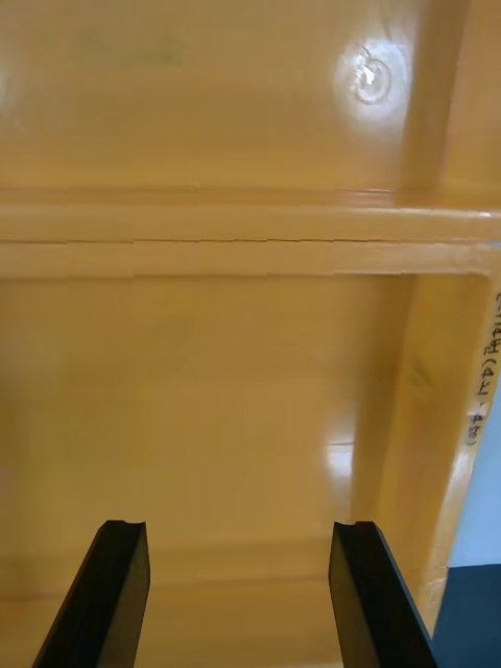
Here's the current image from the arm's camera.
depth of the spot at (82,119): 214 mm
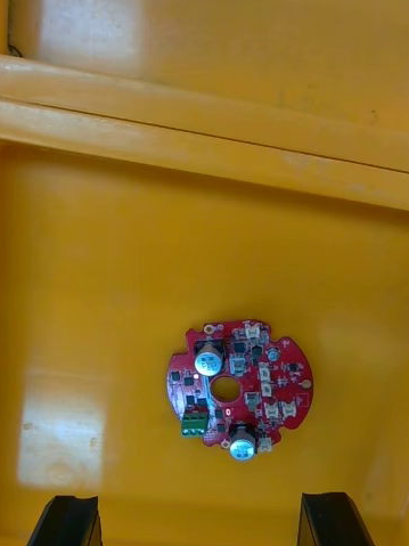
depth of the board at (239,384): 276 mm
